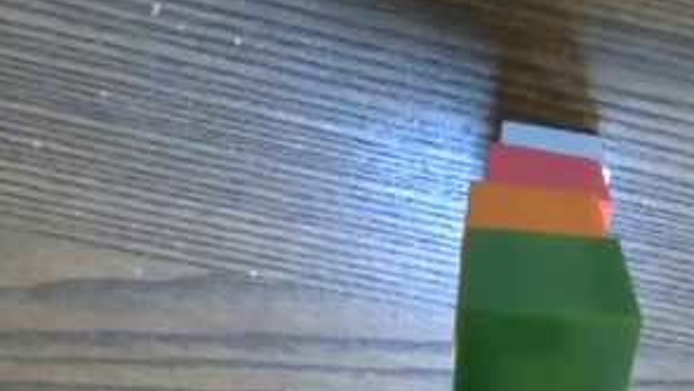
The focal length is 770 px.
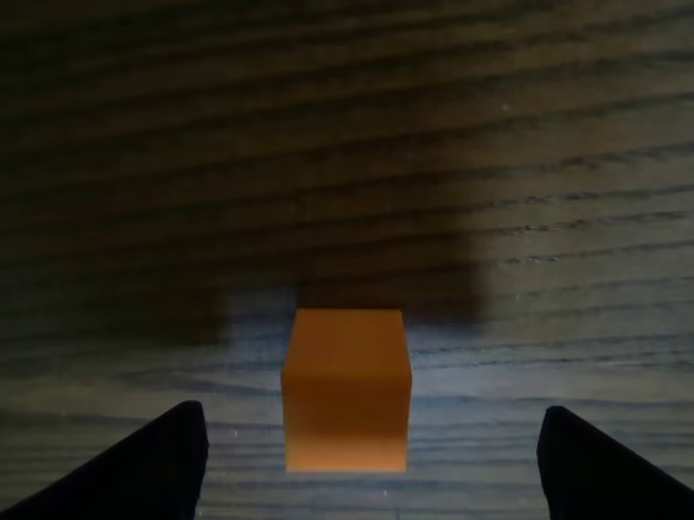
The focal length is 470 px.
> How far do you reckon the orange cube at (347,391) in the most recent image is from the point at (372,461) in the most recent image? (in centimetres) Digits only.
1.7
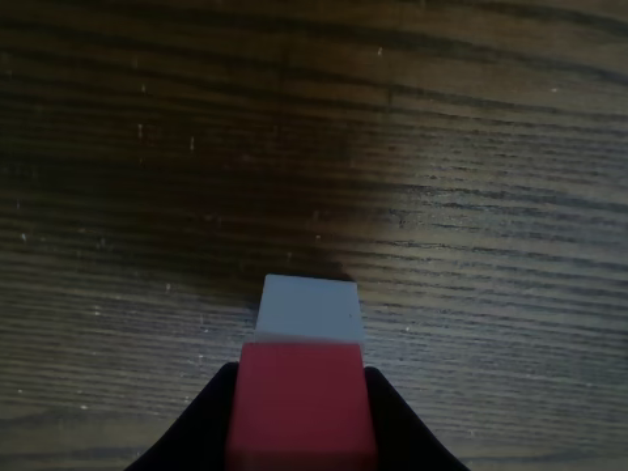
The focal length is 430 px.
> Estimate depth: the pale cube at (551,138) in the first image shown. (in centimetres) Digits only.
19.2
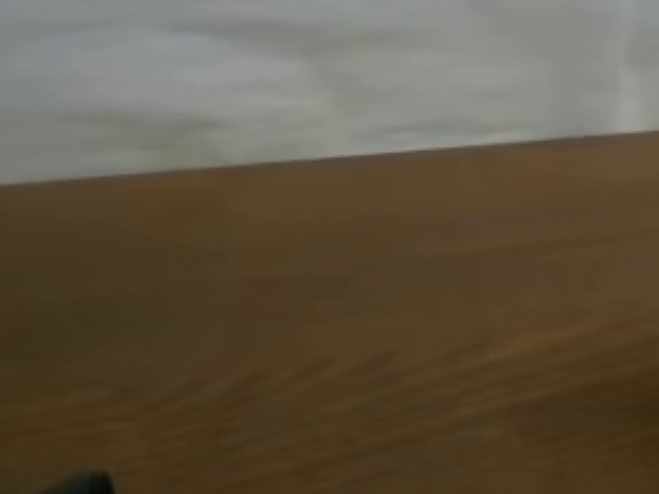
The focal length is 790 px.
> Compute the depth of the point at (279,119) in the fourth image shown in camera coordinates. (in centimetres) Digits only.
63.9
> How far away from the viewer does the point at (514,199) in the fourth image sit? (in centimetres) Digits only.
55.7
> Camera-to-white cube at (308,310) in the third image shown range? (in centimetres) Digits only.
10.5
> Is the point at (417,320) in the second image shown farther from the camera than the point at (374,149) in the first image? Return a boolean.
false
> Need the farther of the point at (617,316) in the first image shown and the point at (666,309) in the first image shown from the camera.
point at (666,309) in the first image shown
